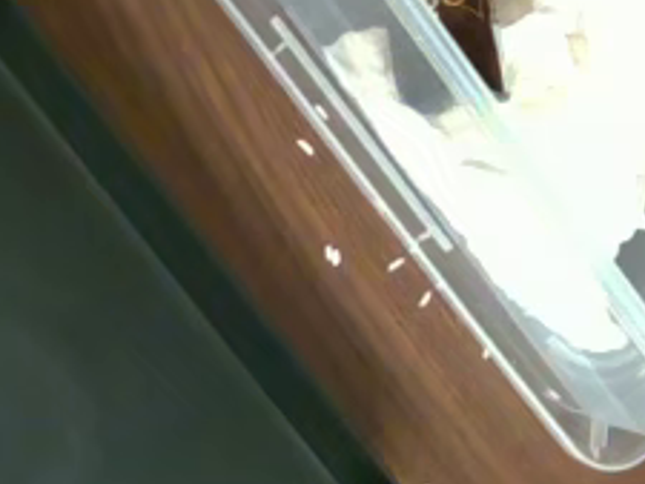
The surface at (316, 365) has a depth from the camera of 33.3 centimeters.
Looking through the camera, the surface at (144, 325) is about 31.8 centimeters away.
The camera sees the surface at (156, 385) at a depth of 31.7 centimeters.
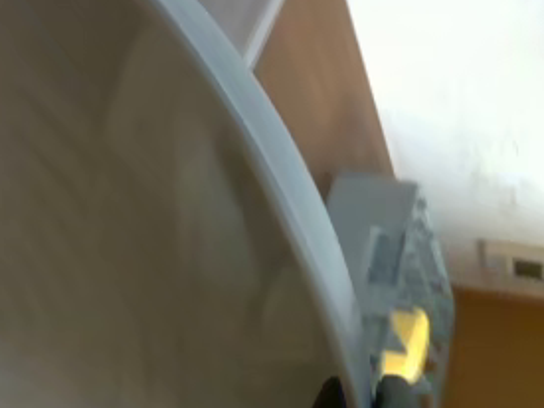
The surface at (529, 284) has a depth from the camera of 122.7 centimeters.
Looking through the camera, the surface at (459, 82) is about 80.2 centimeters away.
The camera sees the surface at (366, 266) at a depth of 69.6 centimeters.
